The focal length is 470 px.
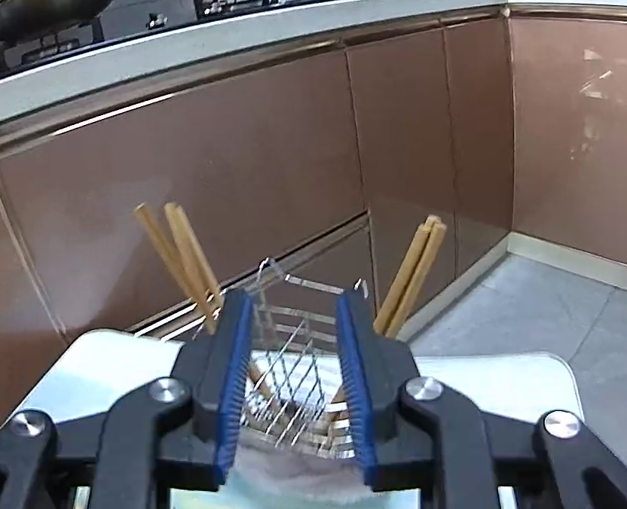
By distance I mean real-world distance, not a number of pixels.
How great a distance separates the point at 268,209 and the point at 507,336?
723 mm

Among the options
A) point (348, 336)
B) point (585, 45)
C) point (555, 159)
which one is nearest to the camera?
point (348, 336)

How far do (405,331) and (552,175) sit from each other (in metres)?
0.580

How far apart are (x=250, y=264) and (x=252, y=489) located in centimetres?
41.0

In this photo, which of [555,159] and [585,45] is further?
[555,159]

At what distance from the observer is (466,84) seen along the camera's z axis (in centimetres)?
95.1

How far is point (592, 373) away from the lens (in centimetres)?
90.5

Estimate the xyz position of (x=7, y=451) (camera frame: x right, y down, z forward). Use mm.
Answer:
(-51, 37, 62)

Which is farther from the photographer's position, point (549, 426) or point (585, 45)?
point (585, 45)

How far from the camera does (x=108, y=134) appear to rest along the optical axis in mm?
514

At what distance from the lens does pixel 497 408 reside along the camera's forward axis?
1.296ft

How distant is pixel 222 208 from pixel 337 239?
24.8 centimetres

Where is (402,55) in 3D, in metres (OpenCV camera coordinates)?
(0.169, -0.365, 0.791)

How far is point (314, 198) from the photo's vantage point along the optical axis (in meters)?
0.763

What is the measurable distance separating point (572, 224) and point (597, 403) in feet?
1.731

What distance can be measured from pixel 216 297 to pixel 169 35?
0.365 meters

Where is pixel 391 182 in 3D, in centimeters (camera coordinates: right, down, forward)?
(15.1, -13.7, 87.9)

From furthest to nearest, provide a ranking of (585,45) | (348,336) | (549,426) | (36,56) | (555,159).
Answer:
(555,159) → (585,45) → (36,56) → (348,336) → (549,426)

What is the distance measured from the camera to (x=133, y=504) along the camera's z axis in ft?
0.187

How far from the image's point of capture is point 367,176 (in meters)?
0.829

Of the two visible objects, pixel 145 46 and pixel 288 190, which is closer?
pixel 145 46

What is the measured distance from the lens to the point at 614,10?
0.773m

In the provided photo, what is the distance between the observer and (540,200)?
1.198 metres
